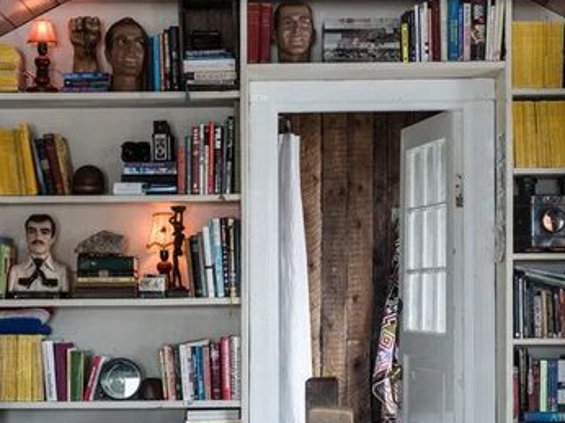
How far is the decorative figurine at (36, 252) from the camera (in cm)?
535.9
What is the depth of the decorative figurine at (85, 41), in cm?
541.8
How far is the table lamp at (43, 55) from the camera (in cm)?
541.4
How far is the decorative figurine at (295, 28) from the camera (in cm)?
541.4
